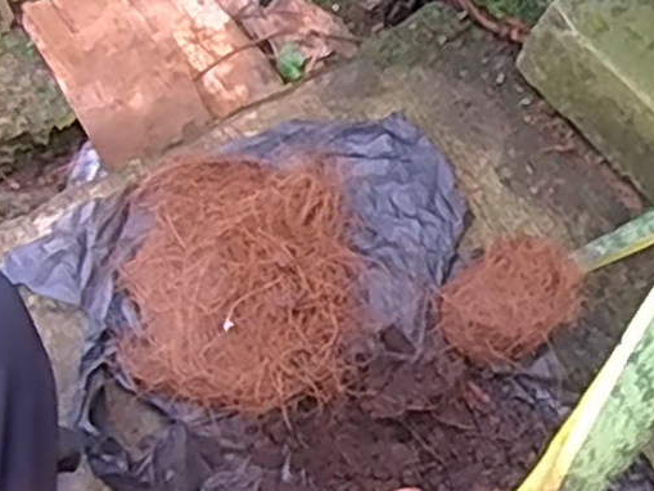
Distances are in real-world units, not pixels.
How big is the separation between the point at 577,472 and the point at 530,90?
473mm

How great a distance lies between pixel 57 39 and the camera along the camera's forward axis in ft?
2.397

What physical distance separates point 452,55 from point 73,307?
357mm

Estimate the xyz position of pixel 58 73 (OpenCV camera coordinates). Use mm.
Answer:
(-215, -137, 724)

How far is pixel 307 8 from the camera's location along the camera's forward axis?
0.843 meters

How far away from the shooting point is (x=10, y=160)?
0.740m

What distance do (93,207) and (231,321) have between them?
159mm

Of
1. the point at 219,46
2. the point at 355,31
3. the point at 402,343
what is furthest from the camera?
the point at 355,31

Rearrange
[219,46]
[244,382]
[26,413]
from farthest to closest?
[219,46] → [244,382] → [26,413]

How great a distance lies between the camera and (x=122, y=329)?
0.618 m

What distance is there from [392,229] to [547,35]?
0.182 metres

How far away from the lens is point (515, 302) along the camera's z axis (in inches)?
22.98

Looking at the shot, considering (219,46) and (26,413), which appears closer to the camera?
(26,413)

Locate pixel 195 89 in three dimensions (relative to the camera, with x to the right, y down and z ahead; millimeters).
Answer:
(-106, -127, 733)

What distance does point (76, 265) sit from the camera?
0.647 m

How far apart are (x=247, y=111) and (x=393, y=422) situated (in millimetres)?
276

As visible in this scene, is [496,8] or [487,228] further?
[496,8]

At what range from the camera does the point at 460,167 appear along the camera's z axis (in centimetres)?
69.2

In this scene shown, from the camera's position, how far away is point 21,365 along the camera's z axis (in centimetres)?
42.4

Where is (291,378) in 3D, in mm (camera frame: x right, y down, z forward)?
(-22, 83, 565)

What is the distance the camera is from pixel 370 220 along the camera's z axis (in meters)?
0.673

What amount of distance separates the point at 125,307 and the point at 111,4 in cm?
26.3

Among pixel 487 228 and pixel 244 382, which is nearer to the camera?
pixel 244 382
